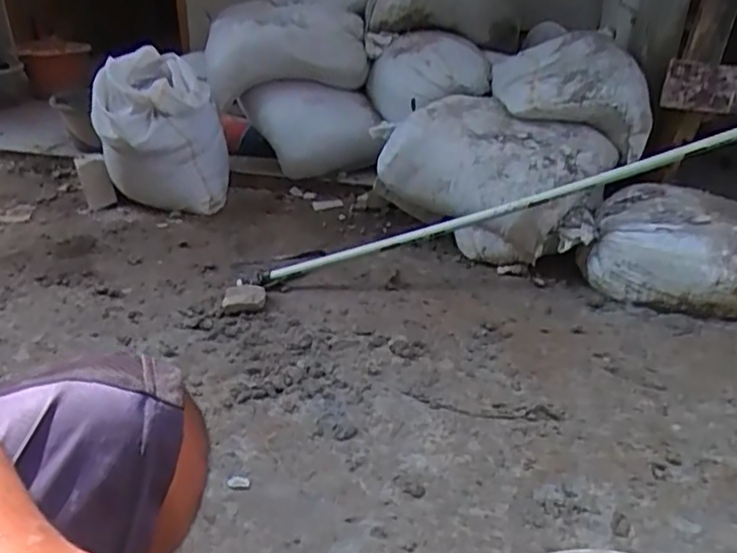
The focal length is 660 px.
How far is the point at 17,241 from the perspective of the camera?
1.609 meters

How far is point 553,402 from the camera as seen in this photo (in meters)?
1.033

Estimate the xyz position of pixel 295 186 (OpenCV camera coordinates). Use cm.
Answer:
(-20.8, -25.8, 189.0)

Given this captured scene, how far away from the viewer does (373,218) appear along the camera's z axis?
1.748 m

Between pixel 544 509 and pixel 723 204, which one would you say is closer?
pixel 544 509

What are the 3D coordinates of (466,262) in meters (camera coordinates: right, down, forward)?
(0.220, -0.031, 1.486)

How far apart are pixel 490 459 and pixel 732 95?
83.5 centimetres

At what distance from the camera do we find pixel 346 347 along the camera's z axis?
1.208m

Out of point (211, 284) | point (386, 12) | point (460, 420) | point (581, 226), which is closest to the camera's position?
point (460, 420)

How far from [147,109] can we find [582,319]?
1.169 m

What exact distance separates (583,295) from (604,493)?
1.742 feet

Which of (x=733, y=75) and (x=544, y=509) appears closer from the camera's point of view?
(x=544, y=509)

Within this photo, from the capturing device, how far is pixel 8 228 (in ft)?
5.436

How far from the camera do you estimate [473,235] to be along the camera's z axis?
56.68 inches

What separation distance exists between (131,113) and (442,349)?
1050 mm

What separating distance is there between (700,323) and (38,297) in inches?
52.00

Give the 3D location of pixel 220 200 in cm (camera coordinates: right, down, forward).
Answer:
(-40.0, -20.5, 178.2)

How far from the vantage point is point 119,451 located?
13.42 inches

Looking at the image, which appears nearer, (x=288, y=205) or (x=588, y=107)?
(x=588, y=107)

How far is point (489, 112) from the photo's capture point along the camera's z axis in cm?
145.6

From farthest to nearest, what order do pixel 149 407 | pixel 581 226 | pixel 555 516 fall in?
pixel 581 226 → pixel 555 516 → pixel 149 407

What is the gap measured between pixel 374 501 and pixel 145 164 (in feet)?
3.964

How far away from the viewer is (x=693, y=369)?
1.089 metres
